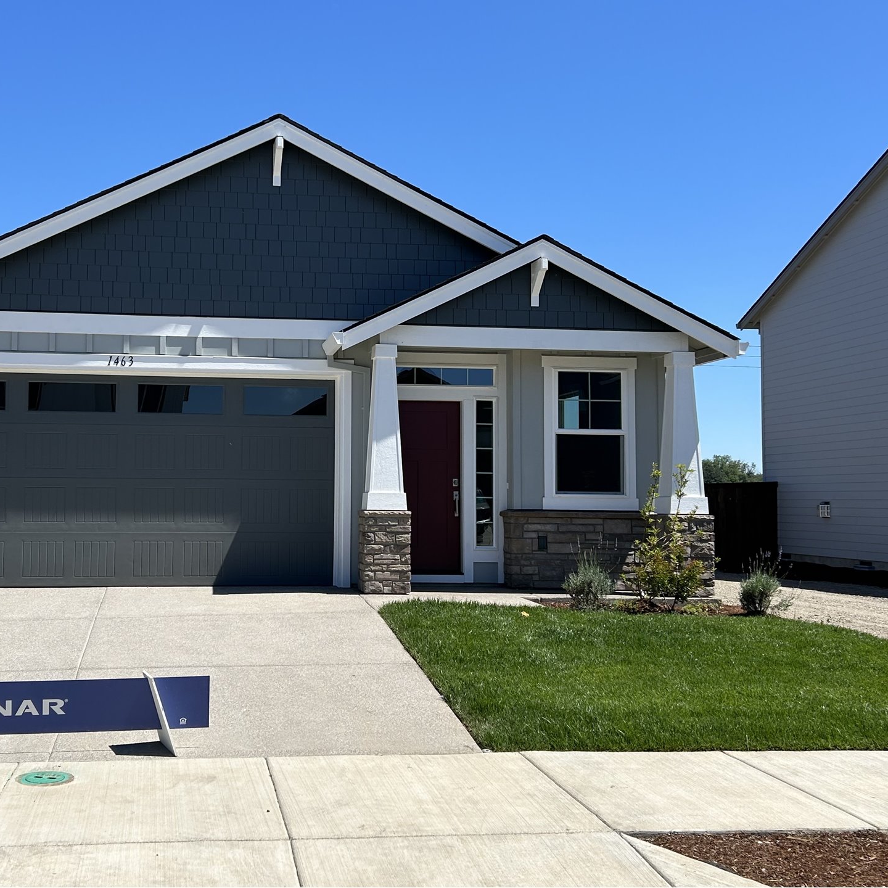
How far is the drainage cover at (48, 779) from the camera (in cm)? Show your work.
Edge pixels: (17, 779), (74, 777)
Actual size ≈ 31.0 cm
Apparent size = √((74 - 17)² + (779 - 777)²) = 57 px
Focal length ≈ 1050 px
Distance = focal length × actual size / apparent size = 1050 × 31.0 / 57 = 571.1 cm
